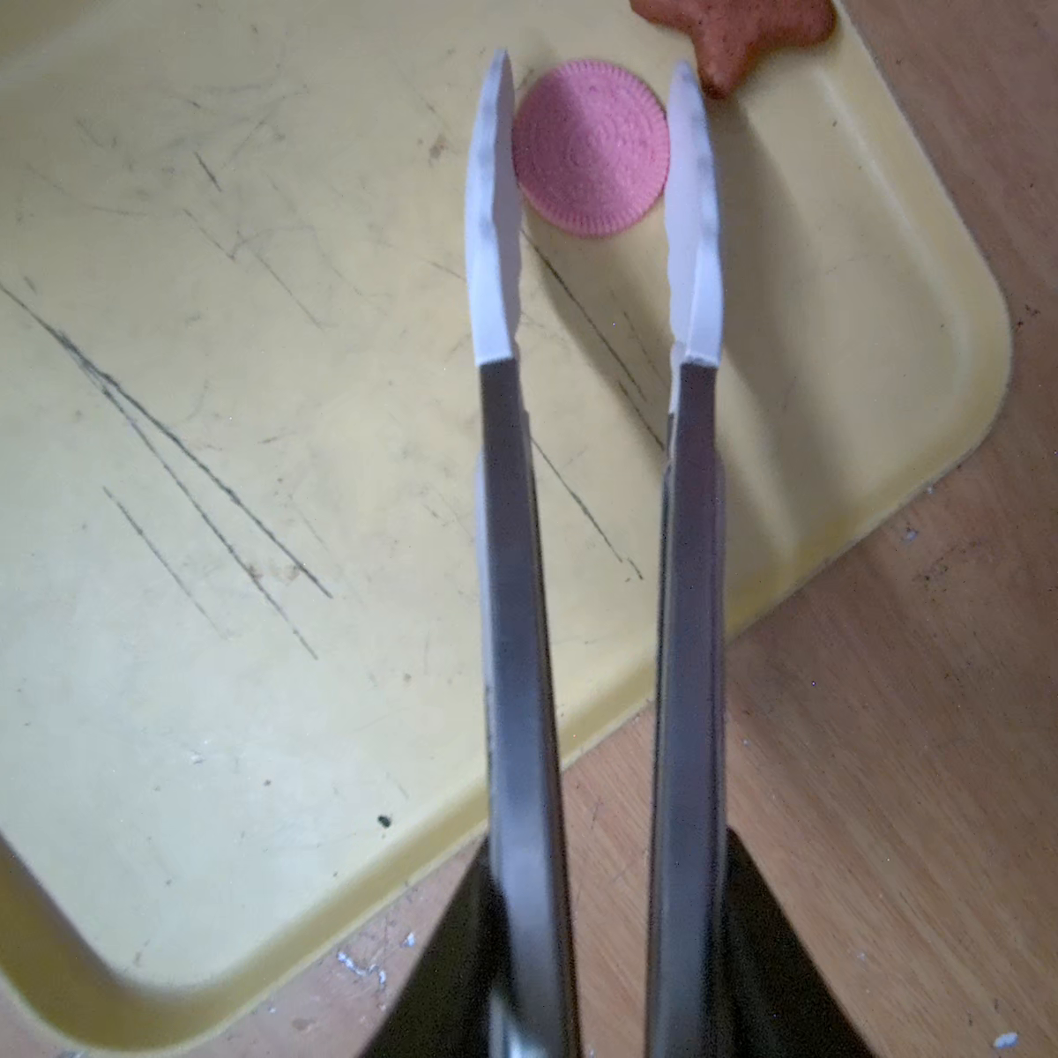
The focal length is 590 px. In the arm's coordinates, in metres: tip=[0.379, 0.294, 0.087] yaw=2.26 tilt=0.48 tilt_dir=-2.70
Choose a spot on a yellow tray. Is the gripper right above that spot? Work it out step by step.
Yellow tray: at (112, 413)
Spot straight below the gripper: (599, 861)
Gap right in the image ≈ -0.118 m
Gap up in the image ≈ 0.075 m
Image right, in the arm's axes = (cos(yaw), sin(yaw)) = (cos(2.26), sin(2.26)) = (-0.636, 0.772)
Image up, in the arm's axes = (-sin(yaw), cos(yaw)) = (-0.772, -0.636)
Move = gap right × image right + gap up × image up = -0.118 × (-0.636, 0.772) + 0.075 × (-0.772, -0.636) = (0.017, -0.139) m
Target = tip + move = (0.379, 0.294) + (0.017, -0.139) = (0.396, 0.155) m
Distance to move = √(0.017² + (-0.139)²) = 0.140 m
Lined up (within 0.02 m)? 0.140 ≥ 0.02, so no
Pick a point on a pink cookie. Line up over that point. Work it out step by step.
Pink cookie: at (588, 119)
Spot straight below the gripper: (599, 861)
Gap right in the image ≈ 0.003 m
Gap up in the image ≈ 0.152 m
Image right, in the arm's axes = (cos(yaw), sin(yaw)) = (cos(2.26), sin(2.26)) = (-0.636, 0.772)
Image up, in the arm's axes = (-sin(yaw), cos(yaw)) = (-0.772, -0.636)
Move = gap right × image right + gap up × image up = 0.003 × (-0.636, 0.772) + 0.152 × (-0.772, -0.636) = (-0.119, -0.094) m
Target = tip + move = (0.379, 0.294) + (-0.119, -0.094) = (0.260, 0.200) m
Distance to move = √((-0.119)² + (-0.094)²) = 0.152 m
Lined up already (within 0.02 m)? 0.152 ≥ 0.02, so no
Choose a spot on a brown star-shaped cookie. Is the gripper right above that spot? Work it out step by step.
Brown star-shaped cookie: at (718, 34)
Spot straight below the gripper: (599, 861)
Gap right in the image ≈ 0.036 m
Gap up in the image ≈ 0.170 m
Image right, in the arm's axes = (cos(yaw), sin(yaw)) = (cos(2.26), sin(2.26)) = (-0.636, 0.772)
Image up, in the arm's axes = (-sin(yaw), cos(yaw)) = (-0.772, -0.636)
Move = gap right × image right + gap up × image up = 0.036 × (-0.636, 0.772) + 0.170 × (-0.772, -0.636) = (-0.154, -0.080) m
Target = tip + move = (0.379, 0.294) + (-0.154, -0.080) = (0.225, 0.214) m
Distance to move = √((-0.154)² + (-0.080)²) = 0.174 m
Lined up (within 0.02 m)? 0.174 ≥ 0.02, so no
